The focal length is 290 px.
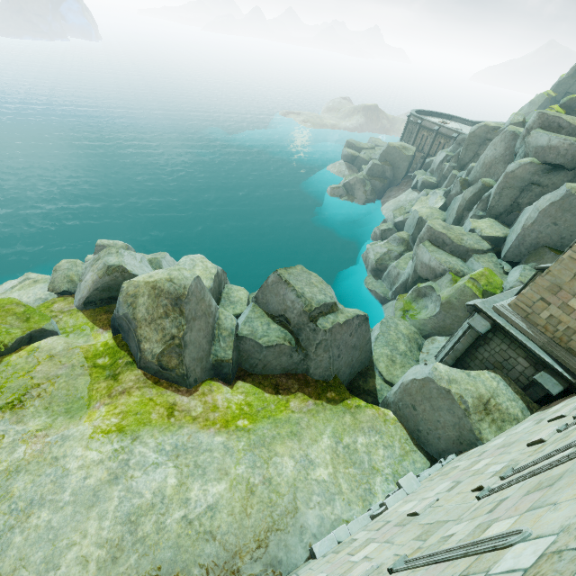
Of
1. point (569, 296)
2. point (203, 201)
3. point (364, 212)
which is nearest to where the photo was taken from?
point (569, 296)

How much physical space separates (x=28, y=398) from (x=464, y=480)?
16.2 meters

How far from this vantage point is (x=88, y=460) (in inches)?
384

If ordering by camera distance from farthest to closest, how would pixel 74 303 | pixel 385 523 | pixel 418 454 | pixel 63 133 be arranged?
pixel 63 133
pixel 74 303
pixel 418 454
pixel 385 523

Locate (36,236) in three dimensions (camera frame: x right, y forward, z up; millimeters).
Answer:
(-33027, 37812, 6794)

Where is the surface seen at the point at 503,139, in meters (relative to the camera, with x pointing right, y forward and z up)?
(19.76, 26.41, 13.66)

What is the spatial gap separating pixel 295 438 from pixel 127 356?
847cm

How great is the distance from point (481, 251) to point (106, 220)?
4667 centimetres

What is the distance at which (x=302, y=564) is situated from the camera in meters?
9.53

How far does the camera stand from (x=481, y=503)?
6223mm

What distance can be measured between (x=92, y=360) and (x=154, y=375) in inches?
126

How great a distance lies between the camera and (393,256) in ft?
101

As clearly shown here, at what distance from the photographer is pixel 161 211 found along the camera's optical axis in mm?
45125

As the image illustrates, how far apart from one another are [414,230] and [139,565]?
3344 centimetres

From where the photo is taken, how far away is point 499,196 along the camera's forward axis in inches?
971

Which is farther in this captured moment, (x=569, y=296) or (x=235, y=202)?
(x=235, y=202)

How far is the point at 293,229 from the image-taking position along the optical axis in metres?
57.7

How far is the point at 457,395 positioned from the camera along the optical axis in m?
13.1

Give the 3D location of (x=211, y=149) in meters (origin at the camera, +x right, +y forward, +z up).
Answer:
(-18.20, 68.94, 33.07)

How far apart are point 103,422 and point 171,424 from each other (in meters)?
2.39

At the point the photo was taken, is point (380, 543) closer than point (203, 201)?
Yes

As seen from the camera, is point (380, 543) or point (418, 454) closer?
point (380, 543)

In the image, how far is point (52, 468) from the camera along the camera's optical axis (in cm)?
973
